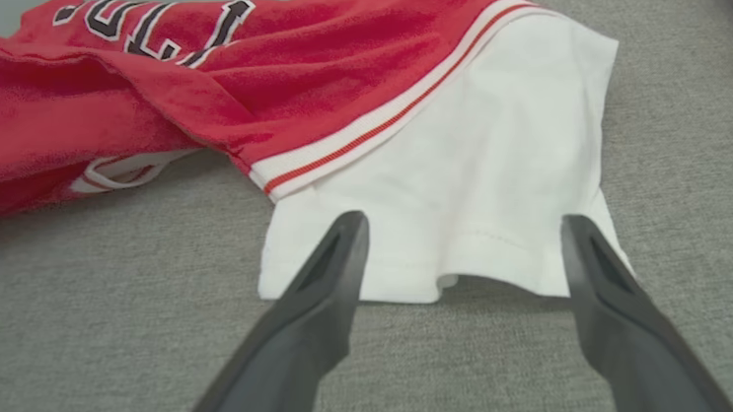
Which is closer: the surface at (x=80, y=29), the surface at (x=419, y=232)?
A: the surface at (x=419, y=232)
B: the surface at (x=80, y=29)

A

the depth at the white sleeve located at (x=466, y=179)?
A: 16 centimeters
B: 9 centimeters

A

depth check: the surface at (x=371, y=356) beyond the surface at (x=172, y=45)?
A: No
B: Yes

A

